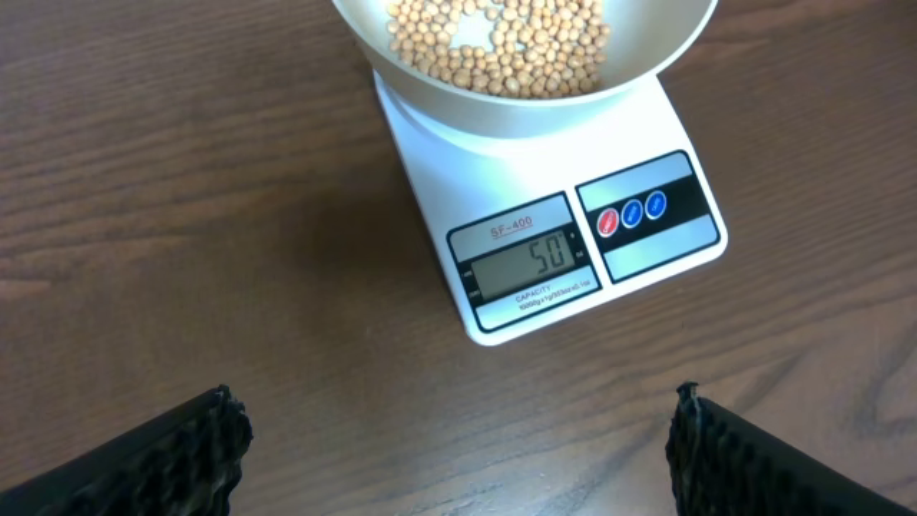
TCP approach offset of the display ... 14.4 centimeters
TCP to the white scale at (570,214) along tool axis ... 15.9 centimeters
the display offset from gripper (L/R) ... right 3.7 centimeters
